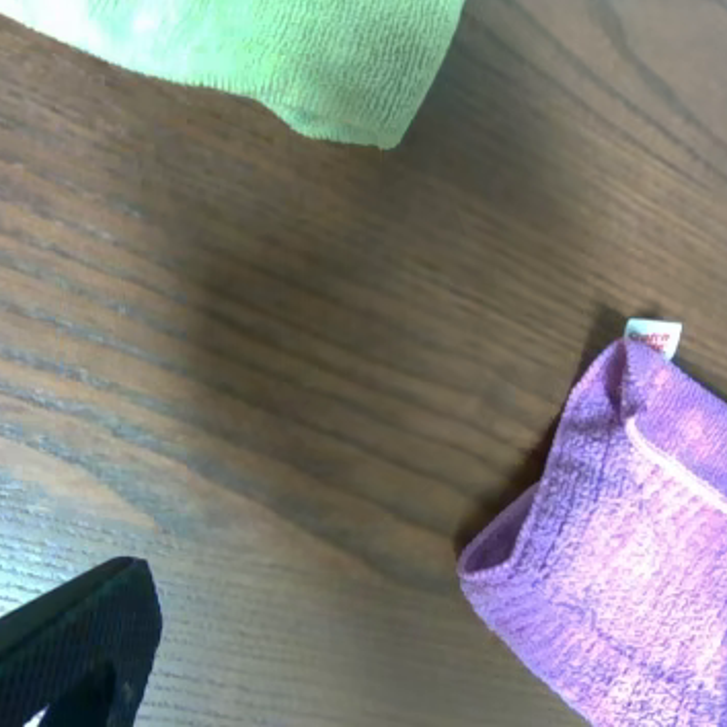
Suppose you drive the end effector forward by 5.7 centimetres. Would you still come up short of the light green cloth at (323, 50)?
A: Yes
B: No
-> A
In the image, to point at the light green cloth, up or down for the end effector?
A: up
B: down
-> A
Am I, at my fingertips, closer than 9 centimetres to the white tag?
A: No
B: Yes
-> A
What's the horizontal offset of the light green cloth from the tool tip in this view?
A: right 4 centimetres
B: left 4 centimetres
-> B
